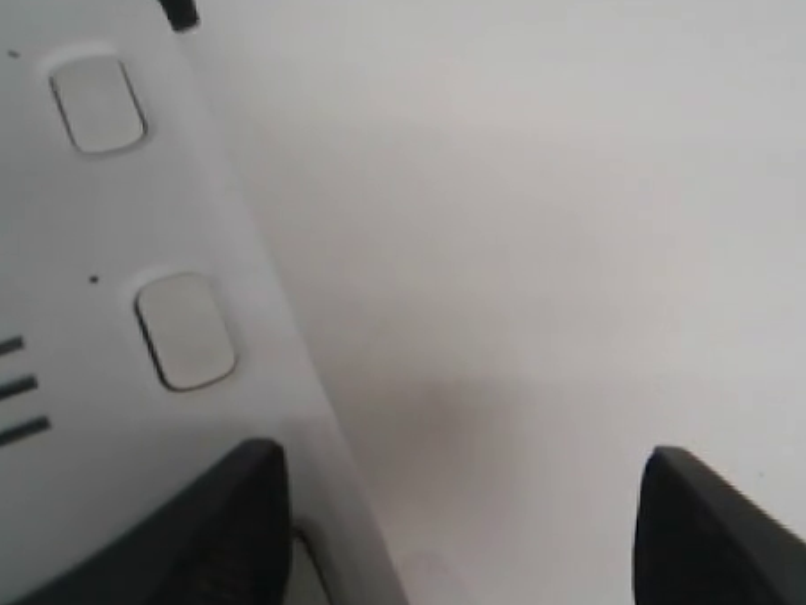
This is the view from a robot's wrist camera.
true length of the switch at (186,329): 0.017m
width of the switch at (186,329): 0.010m
